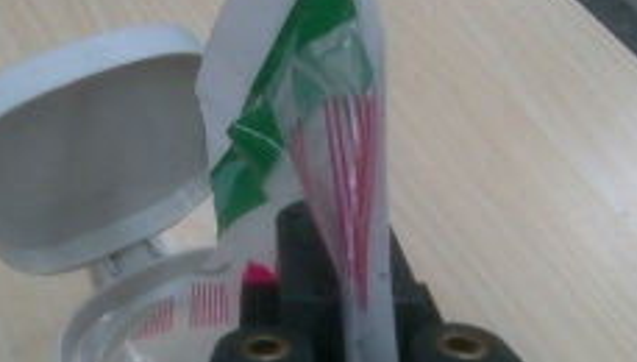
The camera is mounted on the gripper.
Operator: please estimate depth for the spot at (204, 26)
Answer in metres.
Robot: about 0.393 m
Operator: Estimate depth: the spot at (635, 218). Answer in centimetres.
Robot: about 37.7 cm
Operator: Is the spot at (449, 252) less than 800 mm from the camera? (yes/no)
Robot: yes
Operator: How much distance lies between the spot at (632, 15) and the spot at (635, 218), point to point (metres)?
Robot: about 1.242 m
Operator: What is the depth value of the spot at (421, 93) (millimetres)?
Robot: about 398 mm
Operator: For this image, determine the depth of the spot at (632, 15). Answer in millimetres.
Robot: about 1435 mm
